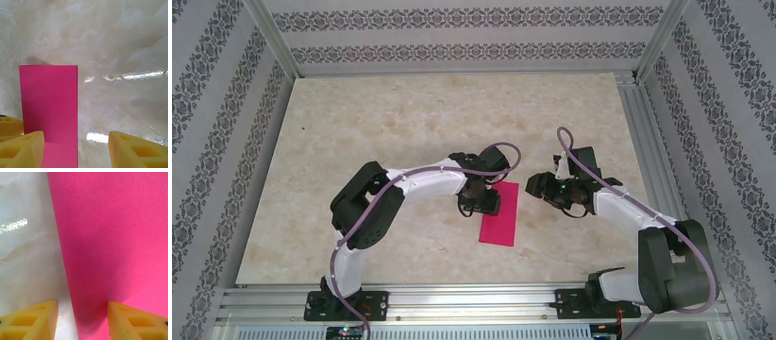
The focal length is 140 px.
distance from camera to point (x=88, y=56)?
5.4 inches.
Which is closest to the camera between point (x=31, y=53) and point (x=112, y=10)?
Point (x=112, y=10).
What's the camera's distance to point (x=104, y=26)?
5.0 inches.
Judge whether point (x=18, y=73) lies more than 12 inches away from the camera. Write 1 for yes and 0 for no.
0
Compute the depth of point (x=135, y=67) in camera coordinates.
4.5 inches.
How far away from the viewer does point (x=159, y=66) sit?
4.2 inches.
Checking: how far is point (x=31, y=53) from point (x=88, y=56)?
3.7 inches.
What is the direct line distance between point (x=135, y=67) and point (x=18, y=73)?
6.9 inches.
